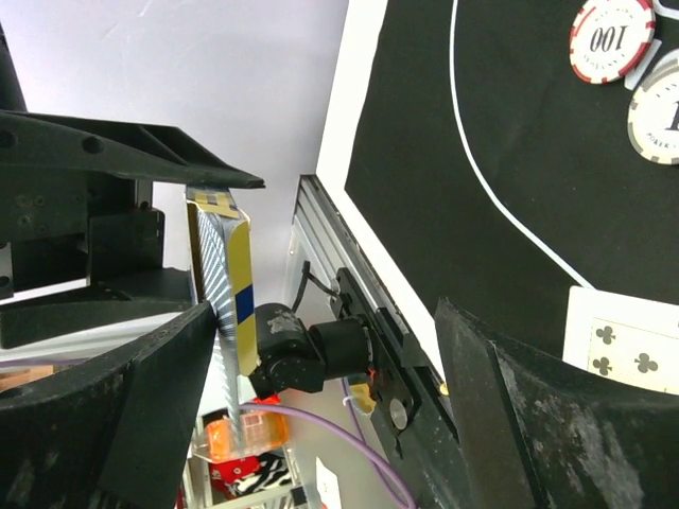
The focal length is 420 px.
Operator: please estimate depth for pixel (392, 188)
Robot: In camera coordinates, pixel (392, 188) has a depth of 407 mm.
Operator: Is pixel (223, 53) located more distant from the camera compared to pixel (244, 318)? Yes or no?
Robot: yes
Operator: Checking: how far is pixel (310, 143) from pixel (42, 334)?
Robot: Measured in 3D, the distance from pixel (310, 143) to pixel (42, 334) is 469 mm.
